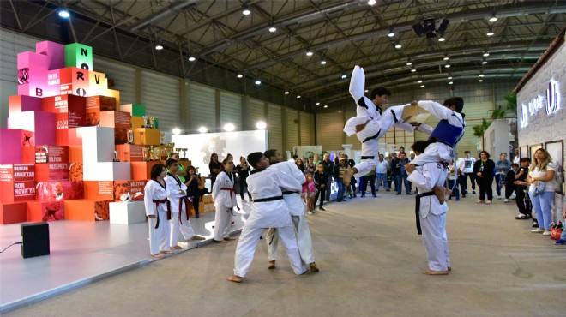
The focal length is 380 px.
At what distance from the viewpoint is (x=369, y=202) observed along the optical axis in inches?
451

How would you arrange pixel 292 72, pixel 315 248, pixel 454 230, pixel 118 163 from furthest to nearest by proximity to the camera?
1. pixel 292 72
2. pixel 118 163
3. pixel 454 230
4. pixel 315 248

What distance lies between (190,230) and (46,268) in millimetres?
2093

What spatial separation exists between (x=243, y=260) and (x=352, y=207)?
21.6ft

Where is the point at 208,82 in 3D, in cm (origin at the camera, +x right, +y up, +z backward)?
(-393, 402, -2025)

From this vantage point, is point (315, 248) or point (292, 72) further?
point (292, 72)

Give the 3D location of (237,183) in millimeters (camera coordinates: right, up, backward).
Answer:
(-1716, -964, -14578)

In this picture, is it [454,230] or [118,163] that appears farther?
[118,163]

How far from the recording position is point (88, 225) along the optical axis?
27.3 feet

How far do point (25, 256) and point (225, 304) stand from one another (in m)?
3.61

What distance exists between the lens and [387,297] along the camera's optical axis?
3605mm

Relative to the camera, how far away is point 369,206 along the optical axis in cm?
1045

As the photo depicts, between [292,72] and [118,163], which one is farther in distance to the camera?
[292,72]

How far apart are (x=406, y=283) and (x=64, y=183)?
874 cm

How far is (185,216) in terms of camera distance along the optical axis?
20.2ft

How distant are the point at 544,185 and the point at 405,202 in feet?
17.2

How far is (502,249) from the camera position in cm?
540

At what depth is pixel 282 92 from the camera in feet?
90.8

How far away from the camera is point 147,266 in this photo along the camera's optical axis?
495 cm

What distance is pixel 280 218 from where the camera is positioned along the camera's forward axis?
4.33 metres

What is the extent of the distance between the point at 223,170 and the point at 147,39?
1219 cm

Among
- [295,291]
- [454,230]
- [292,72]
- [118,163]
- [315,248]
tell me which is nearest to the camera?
[295,291]

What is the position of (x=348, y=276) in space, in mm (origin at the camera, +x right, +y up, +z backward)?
(741, -1332, -4320)
